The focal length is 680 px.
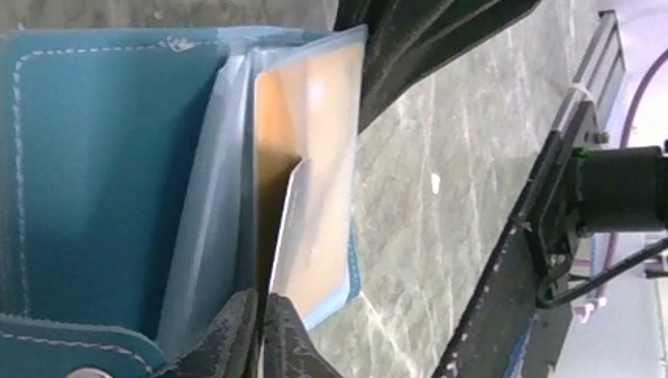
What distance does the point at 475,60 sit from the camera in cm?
39.2

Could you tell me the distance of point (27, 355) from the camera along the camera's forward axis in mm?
105

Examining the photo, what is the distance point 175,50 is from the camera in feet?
0.473

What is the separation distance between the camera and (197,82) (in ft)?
0.482

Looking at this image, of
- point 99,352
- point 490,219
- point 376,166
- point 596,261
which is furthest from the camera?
point 596,261

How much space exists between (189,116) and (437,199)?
0.693 feet

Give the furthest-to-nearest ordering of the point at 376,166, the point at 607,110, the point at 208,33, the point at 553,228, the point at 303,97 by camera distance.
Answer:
the point at 607,110 > the point at 553,228 > the point at 376,166 > the point at 303,97 > the point at 208,33

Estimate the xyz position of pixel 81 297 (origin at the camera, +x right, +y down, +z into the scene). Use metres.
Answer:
(-0.051, 0.022, 0.132)

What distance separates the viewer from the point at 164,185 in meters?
0.142

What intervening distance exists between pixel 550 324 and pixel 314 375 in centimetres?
41.3

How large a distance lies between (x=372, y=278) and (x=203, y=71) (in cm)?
15.4

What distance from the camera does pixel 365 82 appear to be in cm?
21.7

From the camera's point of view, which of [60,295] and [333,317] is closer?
[60,295]

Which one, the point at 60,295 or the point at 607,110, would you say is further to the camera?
the point at 607,110

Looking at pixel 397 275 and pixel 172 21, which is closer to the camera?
pixel 172 21

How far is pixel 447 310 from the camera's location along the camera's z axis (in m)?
0.342

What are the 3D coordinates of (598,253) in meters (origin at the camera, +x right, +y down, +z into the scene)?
(0.213, 0.053, 0.557)

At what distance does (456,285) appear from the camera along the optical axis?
35.4cm

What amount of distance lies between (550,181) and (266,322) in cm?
40.2

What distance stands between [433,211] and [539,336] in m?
0.172

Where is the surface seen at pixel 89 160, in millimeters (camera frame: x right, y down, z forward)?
(-49, -6, 133)

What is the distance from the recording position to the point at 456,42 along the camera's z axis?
0.764 feet
